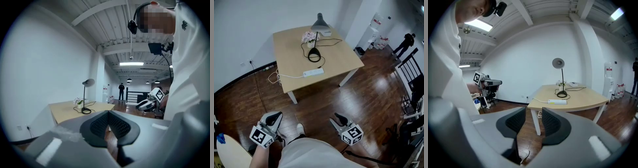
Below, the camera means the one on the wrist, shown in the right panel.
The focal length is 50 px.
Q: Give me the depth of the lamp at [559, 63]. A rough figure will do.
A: 53 centimetres
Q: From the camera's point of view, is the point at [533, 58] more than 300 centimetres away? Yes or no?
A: no
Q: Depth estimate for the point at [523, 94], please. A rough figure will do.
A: 167 centimetres
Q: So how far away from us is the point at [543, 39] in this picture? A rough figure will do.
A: 110 centimetres
